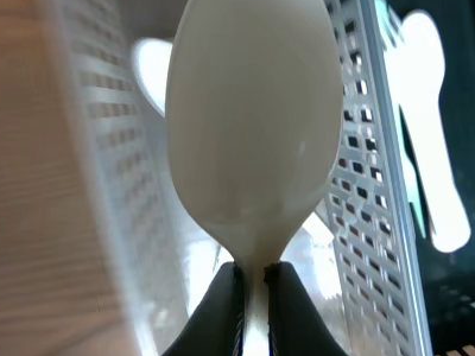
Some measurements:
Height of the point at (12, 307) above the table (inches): 0
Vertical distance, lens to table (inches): 9
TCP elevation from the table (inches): 6
